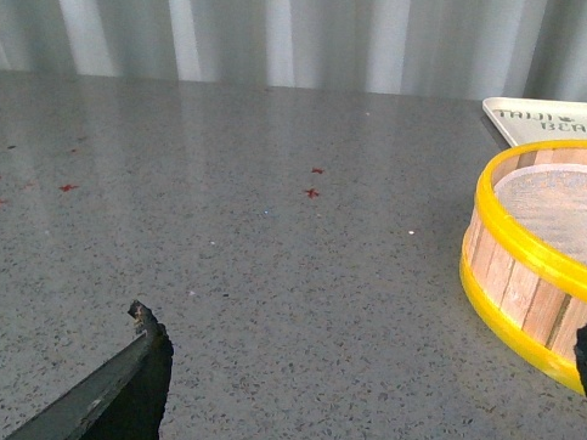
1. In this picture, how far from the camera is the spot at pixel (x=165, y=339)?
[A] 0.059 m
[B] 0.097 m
B
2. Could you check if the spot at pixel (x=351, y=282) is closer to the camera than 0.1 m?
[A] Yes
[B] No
B
